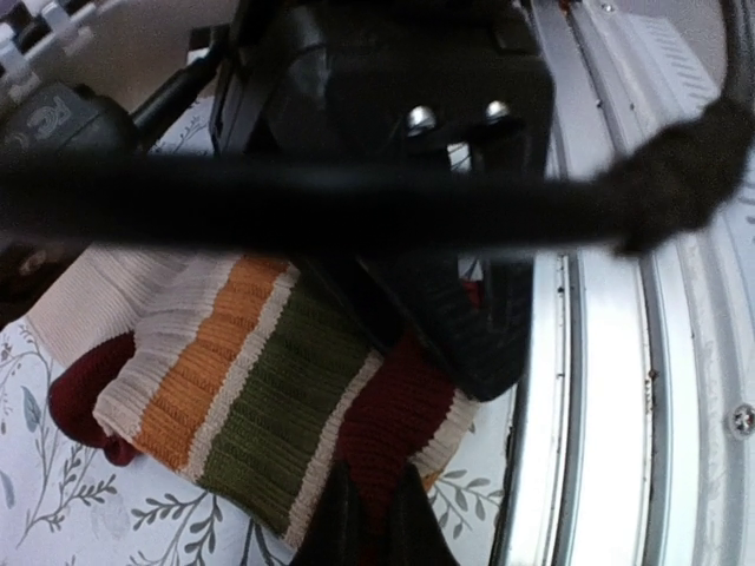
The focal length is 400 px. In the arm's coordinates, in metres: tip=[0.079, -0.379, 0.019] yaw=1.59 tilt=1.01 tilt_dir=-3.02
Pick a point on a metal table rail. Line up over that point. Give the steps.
Metal table rail: at (614, 354)
Spot straight below the gripper: (375, 481)
Error right in the image ≈ 0.075 m
Error up in the image ≈ 0.033 m
Image right, in the arm's axes = (cos(yaw), sin(yaw)) = (cos(1.59), sin(1.59)) = (-0.019, 1.000)
Image up, in the arm's axes = (-sin(yaw), cos(yaw)) = (-1.000, -0.019)
Move = error right · image right + error up · image up = 0.075 · (-0.019, 1.000) + 0.033 · (-1.000, -0.019) = (-0.034, 0.074) m
Goal = tip + move = (0.079, -0.379) + (-0.034, 0.074) = (0.045, -0.305) m
Length of the move = √((-0.034)² + 0.074²) = 0.081 m
Lined up to begin with (within 0.02 m)? 0.081 ≥ 0.02, so no
